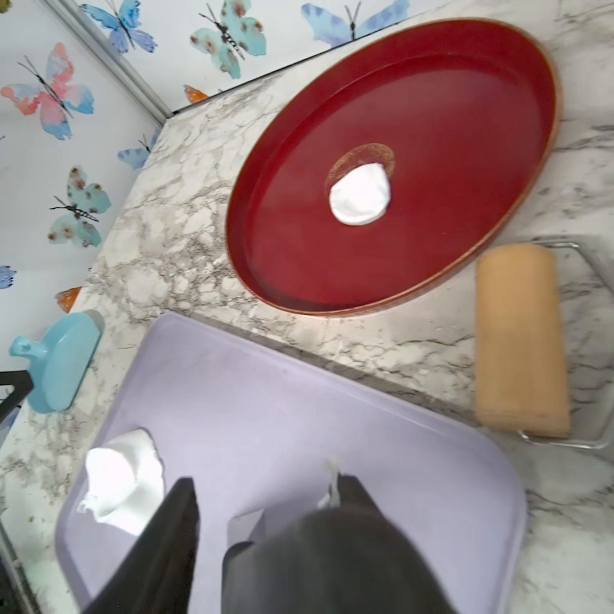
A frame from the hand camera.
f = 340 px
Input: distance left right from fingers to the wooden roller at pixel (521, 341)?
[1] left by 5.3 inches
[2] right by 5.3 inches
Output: 2
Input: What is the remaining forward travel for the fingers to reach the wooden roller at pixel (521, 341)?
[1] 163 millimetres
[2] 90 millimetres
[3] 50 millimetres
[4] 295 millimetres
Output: 2
